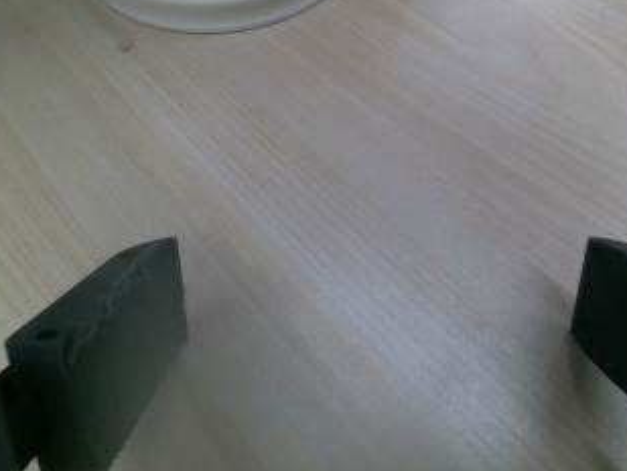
Input: How far is the spot at pixel (297, 417) from me, looking through this camera? Use a full sentence.
Output: Relative to the camera, the spot at pixel (297, 417) sits at a depth of 0.092 meters.
Input: depth from camera for the spot at pixel (138, 104)
Use a full sentence.
Output: The camera is separated from the spot at pixel (138, 104) by 0.134 meters.
Input: Range to the spot at pixel (43, 268)? Use a full sentence.
Output: The scene depth at the spot at pixel (43, 268) is 0.111 meters.
Input: Is the camera more than 0.07 meters away from the spot at pixel (500, 29)?
Output: Yes.
Input: Compare the depth of the spot at pixel (195, 80) and the spot at pixel (309, 435); which is closer to the camera? Use a full sentence.
Output: Weighing the spot at pixel (195, 80) against the spot at pixel (309, 435) for camera distance, the nearer is the spot at pixel (309, 435).
Input: the depth at the spot at pixel (254, 120)? Use a full sentence.
Output: The camera sees the spot at pixel (254, 120) at a depth of 0.129 meters.
Input: Estimate the true distance between the spot at pixel (254, 120) and the spot at pixel (297, 417). Use a full sentence.
Output: The direct distance between the spot at pixel (254, 120) and the spot at pixel (297, 417) works out to 0.081 meters.
